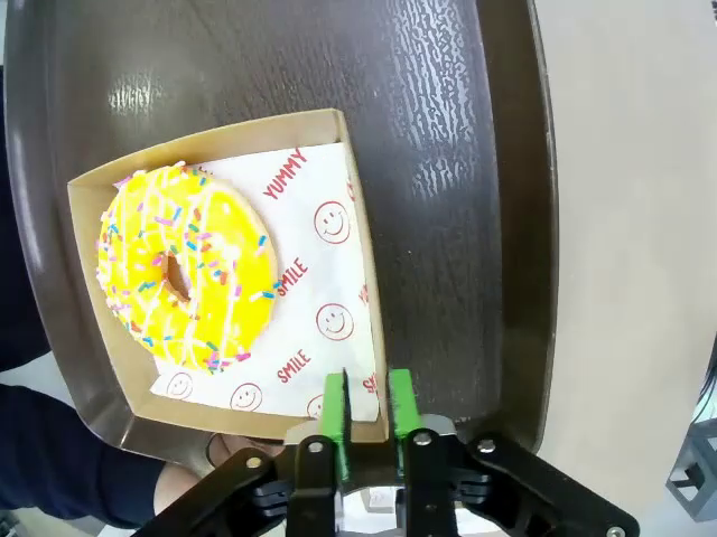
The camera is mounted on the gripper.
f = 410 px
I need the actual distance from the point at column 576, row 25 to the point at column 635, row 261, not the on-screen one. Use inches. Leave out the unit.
9.6

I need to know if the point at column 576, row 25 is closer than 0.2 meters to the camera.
Nope

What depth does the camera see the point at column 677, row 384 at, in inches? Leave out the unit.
14.9

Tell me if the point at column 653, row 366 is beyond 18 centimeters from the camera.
Yep

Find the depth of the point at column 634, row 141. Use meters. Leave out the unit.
0.317

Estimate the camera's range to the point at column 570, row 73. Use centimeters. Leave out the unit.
31.0

